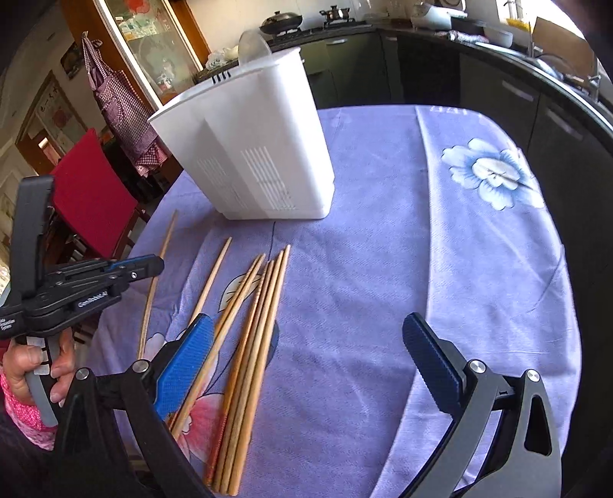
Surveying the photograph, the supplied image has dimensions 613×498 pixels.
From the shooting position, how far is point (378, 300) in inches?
6.89

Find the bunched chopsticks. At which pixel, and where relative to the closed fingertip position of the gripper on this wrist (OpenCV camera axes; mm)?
(253, 330), offset (-44, 28, 58)

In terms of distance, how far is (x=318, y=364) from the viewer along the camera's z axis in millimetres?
161

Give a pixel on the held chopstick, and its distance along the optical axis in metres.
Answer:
[152, 293], 0.253 metres

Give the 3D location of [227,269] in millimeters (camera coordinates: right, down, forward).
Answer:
(-80, 17, 237)

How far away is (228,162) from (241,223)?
9.1 centimetres

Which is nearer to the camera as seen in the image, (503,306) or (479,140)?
(503,306)

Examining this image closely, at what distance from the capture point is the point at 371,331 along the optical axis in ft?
0.536

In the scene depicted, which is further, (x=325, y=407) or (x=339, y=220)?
(x=339, y=220)

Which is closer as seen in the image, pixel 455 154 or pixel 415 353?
pixel 415 353

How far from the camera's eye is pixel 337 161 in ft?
0.928

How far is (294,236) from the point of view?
0.766ft

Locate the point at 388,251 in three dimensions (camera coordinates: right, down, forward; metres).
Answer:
(0.073, -0.001, 0.195)

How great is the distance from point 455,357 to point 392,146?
278 mm

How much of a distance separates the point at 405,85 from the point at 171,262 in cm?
149.9

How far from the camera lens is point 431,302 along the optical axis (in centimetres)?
15.9

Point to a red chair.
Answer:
[92, 192]

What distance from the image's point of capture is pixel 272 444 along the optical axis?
0.435 ft

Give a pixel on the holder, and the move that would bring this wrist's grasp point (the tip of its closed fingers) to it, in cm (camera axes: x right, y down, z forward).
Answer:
(261,153), offset (-3.6, -11.5, 4.4)

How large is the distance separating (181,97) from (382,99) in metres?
1.708

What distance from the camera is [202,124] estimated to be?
153 millimetres
